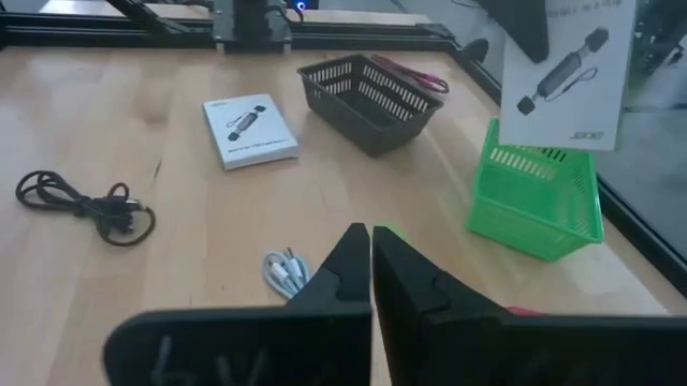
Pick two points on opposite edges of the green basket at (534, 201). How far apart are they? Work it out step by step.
Physical size ≈ 14.5 cm
Edges: (477, 173), (602, 220)
Size in the image = sqrt((602 - 477)^2 + (220 - 173)^2) = 134 px
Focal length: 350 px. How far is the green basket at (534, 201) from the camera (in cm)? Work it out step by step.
Depth = focal length * physical size / size in the image = 350 * 14.5 / 134 = 37.9 cm
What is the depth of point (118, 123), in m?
0.405
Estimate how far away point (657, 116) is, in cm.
244.1
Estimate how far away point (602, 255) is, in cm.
36.1
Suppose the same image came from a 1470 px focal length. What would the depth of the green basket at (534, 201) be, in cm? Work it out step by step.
Depth = focal length * physical size / size in the image = 1470 * 14.5 / 134 = 159.1 cm
